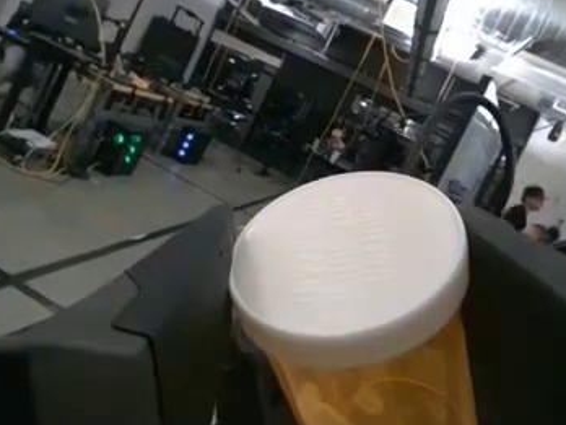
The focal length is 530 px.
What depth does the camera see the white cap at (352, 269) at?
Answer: around 8.8 cm
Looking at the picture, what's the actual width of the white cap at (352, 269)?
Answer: around 4.0 cm
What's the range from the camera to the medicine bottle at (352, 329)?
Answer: around 8.0 cm
